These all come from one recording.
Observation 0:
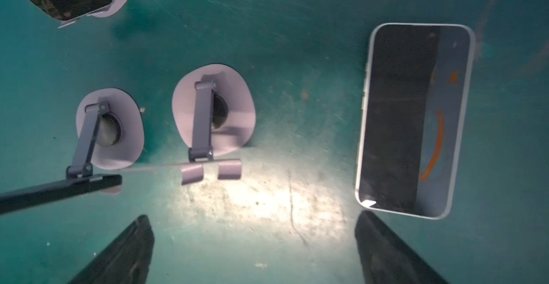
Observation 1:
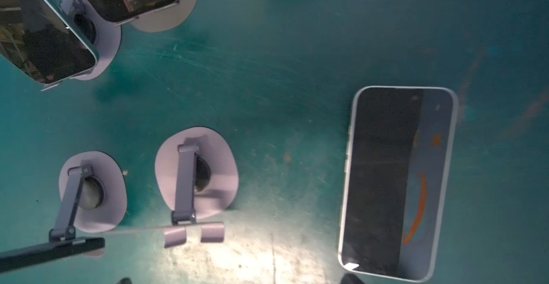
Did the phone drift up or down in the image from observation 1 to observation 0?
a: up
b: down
a: up
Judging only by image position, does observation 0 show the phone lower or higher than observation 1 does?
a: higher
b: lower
a: higher
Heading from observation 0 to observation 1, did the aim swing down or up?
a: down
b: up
b: up
